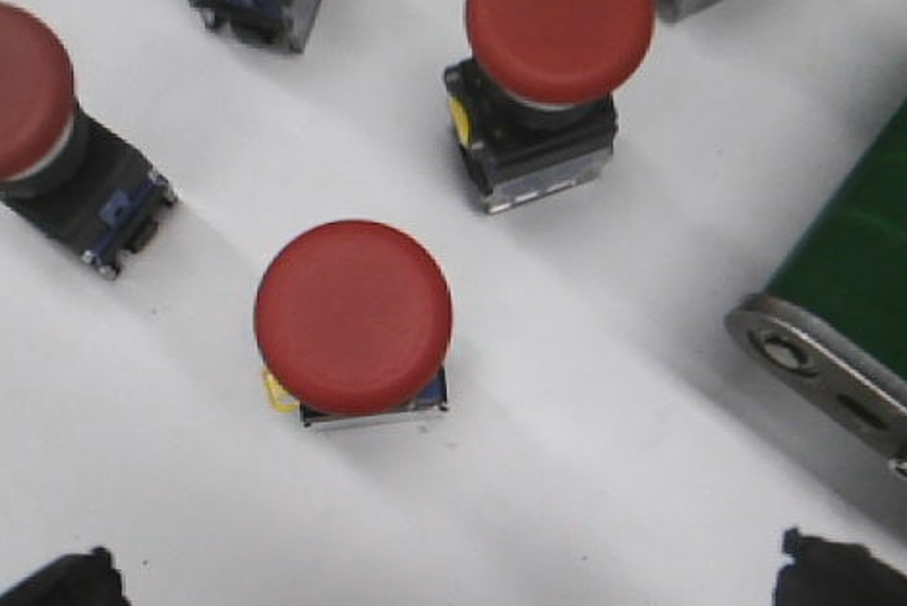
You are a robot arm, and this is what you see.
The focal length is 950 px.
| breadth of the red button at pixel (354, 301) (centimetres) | 3.7 |
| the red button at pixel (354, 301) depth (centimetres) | 18.1 |
